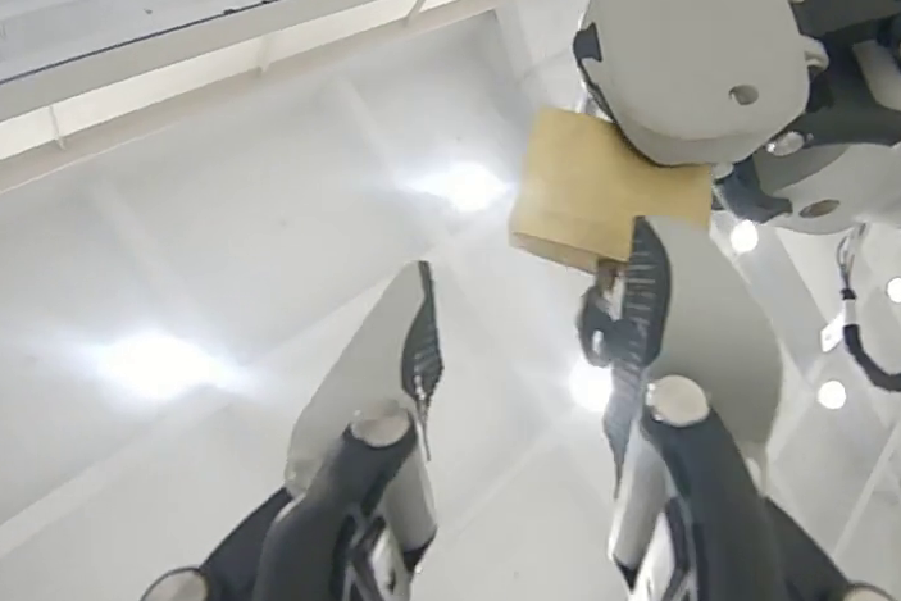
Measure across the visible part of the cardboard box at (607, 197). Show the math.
True size: about 4.6 cm
Edge pixels: (520, 176), (709, 223)
Size in the image = sqrt((709 - 520)^2 + (223 - 176)^2) = 195 px
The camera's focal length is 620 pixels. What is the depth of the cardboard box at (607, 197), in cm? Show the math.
Depth = focal length * true size / size in the image = 620 * 4.6 / 195 = 14.6 cm
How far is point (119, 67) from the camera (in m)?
2.349
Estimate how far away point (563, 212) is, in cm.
14.7
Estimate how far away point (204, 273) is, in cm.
272.1
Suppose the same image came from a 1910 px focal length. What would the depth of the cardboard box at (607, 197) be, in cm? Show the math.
Depth = focal length * true size / size in the image = 1910 * 4.6 / 195 = 45.1 cm
